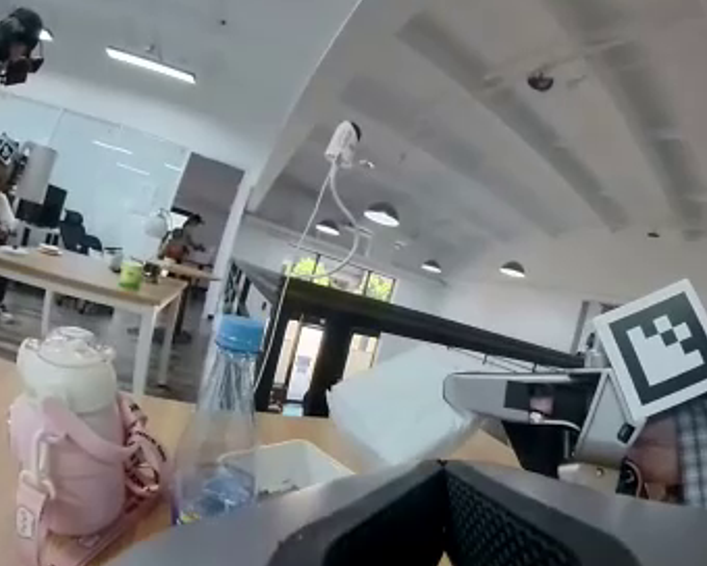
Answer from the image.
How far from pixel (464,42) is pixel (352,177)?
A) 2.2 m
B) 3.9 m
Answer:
B
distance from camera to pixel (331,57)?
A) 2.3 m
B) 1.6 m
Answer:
B
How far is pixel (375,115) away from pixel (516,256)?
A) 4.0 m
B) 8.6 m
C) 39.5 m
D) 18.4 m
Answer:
A
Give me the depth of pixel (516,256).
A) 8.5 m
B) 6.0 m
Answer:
B
